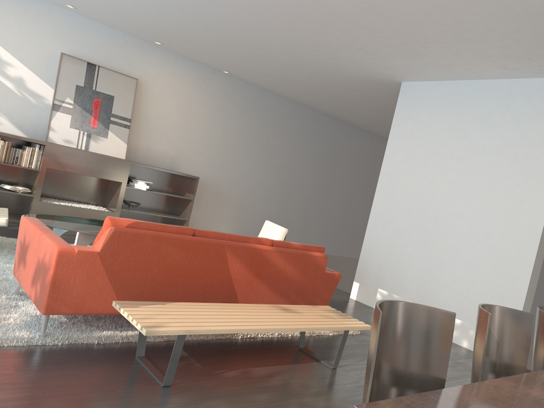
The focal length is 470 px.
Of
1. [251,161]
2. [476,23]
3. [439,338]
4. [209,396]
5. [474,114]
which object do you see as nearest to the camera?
[439,338]

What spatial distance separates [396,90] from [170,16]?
11.3 feet

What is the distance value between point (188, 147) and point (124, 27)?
7.61 feet

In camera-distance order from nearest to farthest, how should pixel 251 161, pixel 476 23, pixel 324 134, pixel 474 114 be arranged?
pixel 476 23 < pixel 474 114 < pixel 251 161 < pixel 324 134

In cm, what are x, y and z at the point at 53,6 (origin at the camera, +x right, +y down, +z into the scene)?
(-319, -282, 687)

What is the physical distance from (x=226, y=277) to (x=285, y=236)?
2190mm

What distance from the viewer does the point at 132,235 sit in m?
3.04

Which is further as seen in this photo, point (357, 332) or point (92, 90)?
point (92, 90)

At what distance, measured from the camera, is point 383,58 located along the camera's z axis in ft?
19.2

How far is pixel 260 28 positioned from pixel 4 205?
14.4 ft

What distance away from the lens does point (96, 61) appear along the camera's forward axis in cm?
737

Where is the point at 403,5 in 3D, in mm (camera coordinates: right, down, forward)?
(1185, -1756, 4247)

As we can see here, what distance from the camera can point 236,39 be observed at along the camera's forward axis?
6471 mm

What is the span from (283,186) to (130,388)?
7777 mm

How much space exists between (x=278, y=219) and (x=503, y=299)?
224 inches

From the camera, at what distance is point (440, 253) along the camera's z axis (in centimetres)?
580

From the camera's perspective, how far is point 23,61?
22.1ft

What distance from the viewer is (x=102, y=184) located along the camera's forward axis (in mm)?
7074

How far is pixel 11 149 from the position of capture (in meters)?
6.35

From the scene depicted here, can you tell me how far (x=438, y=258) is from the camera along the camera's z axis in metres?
5.81

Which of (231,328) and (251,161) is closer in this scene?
(231,328)

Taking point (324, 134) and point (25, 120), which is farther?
point (324, 134)

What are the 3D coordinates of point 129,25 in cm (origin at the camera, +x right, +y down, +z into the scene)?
(-213, -261, 705)
